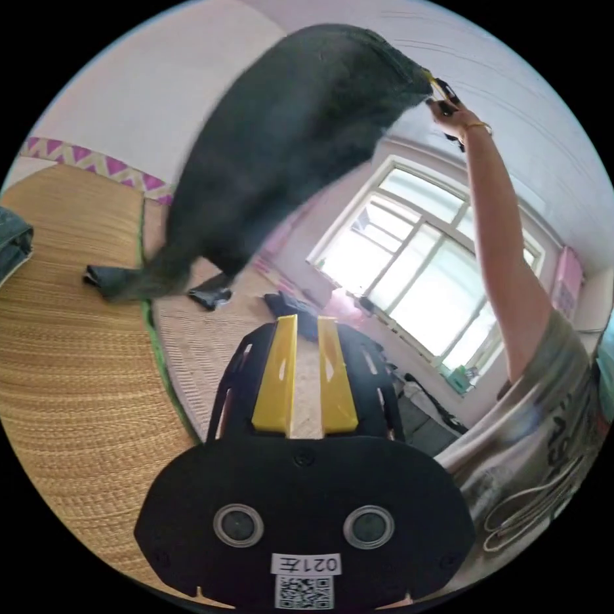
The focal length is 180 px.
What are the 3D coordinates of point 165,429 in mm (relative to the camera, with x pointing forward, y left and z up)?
(254, 285, -240)

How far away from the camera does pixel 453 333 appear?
1.961 meters

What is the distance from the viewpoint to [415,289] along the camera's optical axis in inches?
88.57

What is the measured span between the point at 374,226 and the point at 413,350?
187.4 cm

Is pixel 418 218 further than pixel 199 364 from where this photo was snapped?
Yes

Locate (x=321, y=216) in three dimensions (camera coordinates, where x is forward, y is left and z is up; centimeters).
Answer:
(272.3, -21.8, 143.0)

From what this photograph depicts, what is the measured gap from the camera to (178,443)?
0.814ft

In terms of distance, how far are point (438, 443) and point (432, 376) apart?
100.8cm

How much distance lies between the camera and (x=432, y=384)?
78.39 inches

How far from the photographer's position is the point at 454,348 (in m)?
1.927

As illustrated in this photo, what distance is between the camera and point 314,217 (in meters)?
2.768

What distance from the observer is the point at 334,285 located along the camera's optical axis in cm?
257.2

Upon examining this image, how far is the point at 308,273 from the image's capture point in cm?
274.4

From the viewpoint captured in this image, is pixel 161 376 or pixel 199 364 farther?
pixel 199 364

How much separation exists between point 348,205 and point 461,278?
1.921 metres

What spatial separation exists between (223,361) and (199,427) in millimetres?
252

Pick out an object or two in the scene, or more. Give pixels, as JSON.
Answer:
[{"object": "woven mat", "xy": [65, 362]}, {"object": "window", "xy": [426, 277]}, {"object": "jeans", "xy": [275, 159]}]

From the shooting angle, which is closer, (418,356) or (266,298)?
(266,298)
